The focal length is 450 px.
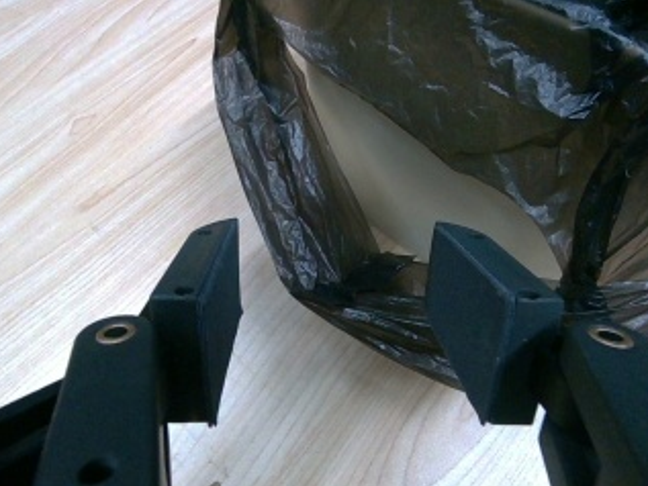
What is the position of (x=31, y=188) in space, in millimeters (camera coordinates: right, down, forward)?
(-178, -33, 258)

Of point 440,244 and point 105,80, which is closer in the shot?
point 440,244

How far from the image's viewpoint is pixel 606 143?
10.6cm

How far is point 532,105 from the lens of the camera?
0.109m

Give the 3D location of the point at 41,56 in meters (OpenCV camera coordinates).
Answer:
(-0.209, -0.139, 0.314)

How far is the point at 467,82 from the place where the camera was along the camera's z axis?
0.115 metres

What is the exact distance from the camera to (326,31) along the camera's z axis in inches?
5.20

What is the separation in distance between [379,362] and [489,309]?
0.133 m

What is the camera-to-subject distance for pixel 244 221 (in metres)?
0.244

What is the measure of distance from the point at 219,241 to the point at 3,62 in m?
0.334

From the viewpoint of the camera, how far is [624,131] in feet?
0.333

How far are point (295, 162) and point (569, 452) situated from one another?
12.5 centimetres

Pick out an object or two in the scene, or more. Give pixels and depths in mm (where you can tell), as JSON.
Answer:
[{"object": "pale bin", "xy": [413, 172]}, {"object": "dark bag", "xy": [291, 190], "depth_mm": 166}]

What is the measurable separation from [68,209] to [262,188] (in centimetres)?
15.3

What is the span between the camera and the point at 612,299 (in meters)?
0.114

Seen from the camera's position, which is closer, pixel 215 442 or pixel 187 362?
pixel 187 362

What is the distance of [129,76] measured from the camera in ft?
0.985

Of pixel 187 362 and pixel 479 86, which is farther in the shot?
pixel 479 86
